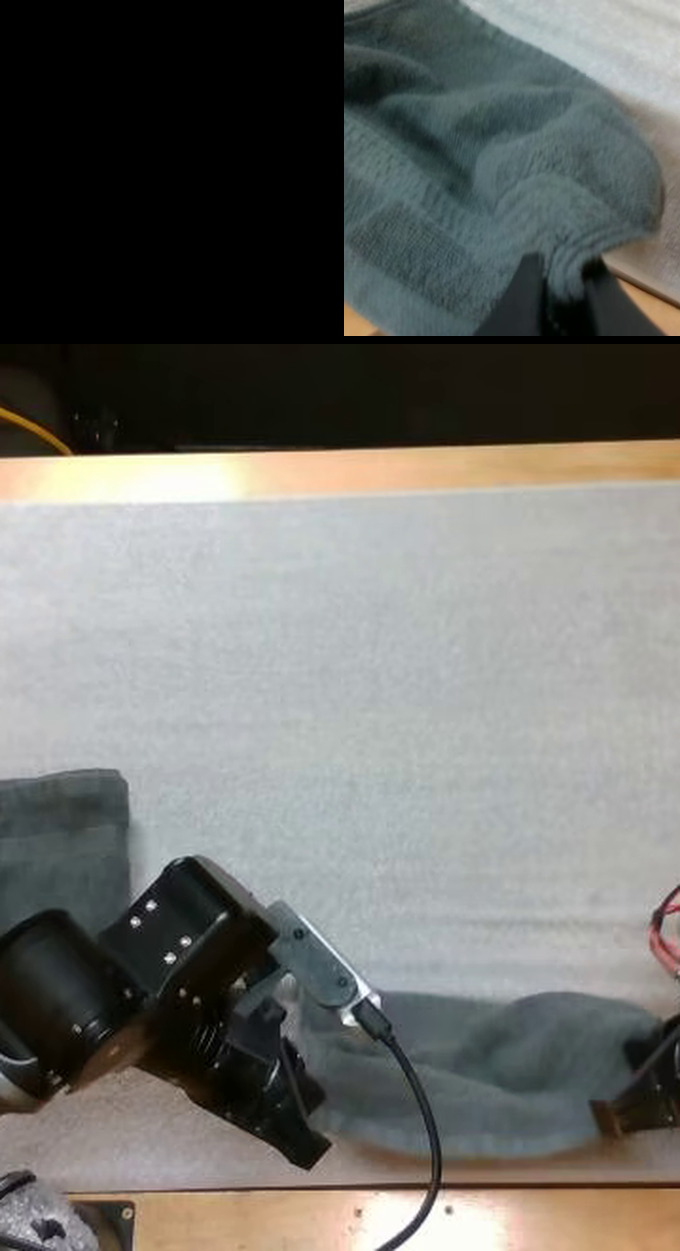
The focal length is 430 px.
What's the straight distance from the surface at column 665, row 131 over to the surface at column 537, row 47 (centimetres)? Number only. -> 13.7
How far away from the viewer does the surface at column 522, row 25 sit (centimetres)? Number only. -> 39.5
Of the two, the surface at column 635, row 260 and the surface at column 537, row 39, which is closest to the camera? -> surface at column 635, row 260
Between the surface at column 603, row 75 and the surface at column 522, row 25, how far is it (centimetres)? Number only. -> 8.9
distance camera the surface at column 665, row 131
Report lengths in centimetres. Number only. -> 35.7
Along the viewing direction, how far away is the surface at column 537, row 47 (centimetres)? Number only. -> 39.2
